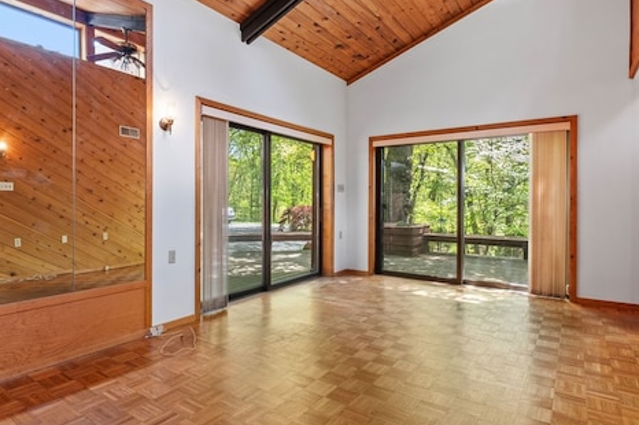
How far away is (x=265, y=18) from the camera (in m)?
4.23

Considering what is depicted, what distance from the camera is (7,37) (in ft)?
9.05

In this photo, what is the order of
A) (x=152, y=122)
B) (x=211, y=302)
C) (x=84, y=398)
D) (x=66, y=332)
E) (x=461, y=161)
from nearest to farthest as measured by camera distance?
1. (x=84, y=398)
2. (x=66, y=332)
3. (x=152, y=122)
4. (x=211, y=302)
5. (x=461, y=161)

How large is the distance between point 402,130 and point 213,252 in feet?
11.5

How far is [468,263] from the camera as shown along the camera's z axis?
5820 millimetres

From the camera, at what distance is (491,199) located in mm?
5646

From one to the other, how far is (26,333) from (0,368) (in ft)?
0.82

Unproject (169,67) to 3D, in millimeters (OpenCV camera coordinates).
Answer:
(-1441, -1384, 3697)

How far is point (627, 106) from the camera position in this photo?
4737 mm

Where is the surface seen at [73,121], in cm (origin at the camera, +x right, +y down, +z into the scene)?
(-205, -76, 317)

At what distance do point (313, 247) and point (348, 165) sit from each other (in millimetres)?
1526

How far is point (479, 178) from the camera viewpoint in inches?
225

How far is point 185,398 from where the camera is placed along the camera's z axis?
244 cm

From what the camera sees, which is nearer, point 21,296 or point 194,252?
point 21,296

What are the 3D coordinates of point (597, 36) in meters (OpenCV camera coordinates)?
(3.25, -2.08, 4.86)

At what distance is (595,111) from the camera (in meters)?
4.89

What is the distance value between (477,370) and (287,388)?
1401mm

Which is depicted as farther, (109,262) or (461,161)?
(461,161)

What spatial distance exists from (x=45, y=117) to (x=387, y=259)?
504cm

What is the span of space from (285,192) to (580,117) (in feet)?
12.4

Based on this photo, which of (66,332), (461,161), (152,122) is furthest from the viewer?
(461,161)

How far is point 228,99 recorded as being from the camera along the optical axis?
440cm

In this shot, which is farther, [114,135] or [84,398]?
[114,135]
